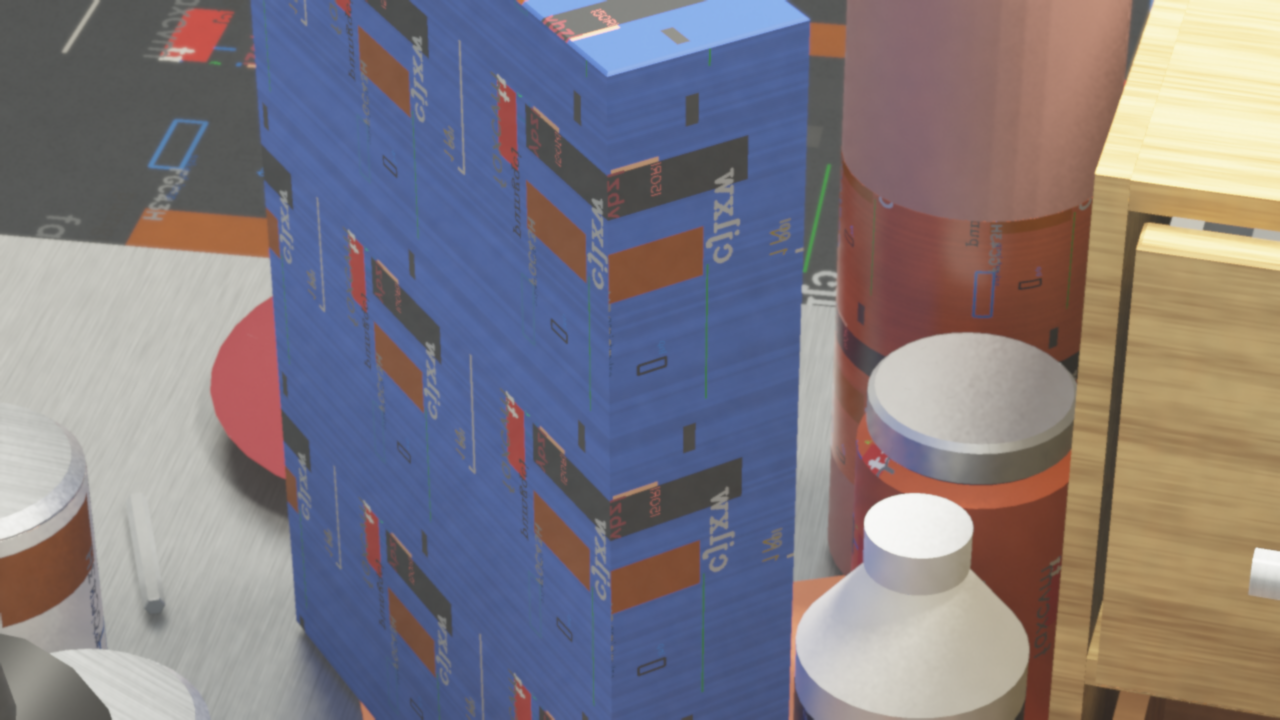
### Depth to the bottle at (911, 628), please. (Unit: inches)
Roughly 36.7 inches

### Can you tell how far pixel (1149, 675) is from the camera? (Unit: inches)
Roughly 33.3 inches

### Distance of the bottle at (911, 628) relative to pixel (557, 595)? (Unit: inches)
Roughly 3.9 inches

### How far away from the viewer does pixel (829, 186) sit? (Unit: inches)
Roughly 101.9 inches

